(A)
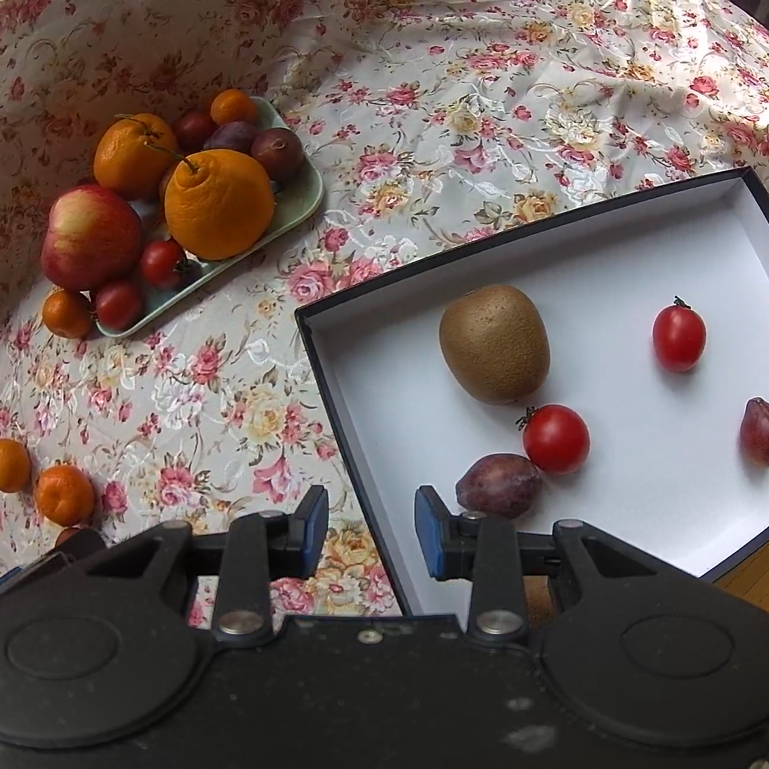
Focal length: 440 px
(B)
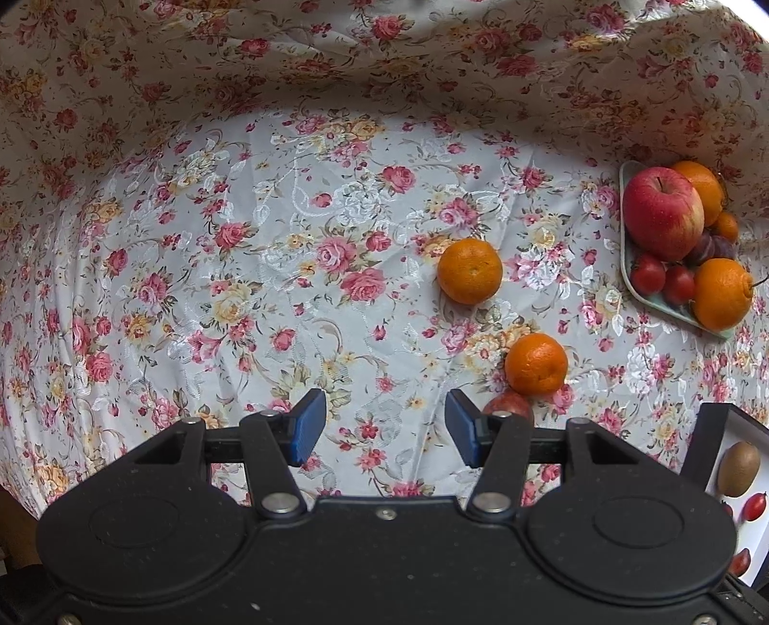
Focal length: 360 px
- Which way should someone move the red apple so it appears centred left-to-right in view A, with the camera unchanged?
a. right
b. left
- a
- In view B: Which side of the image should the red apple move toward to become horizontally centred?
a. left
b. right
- a
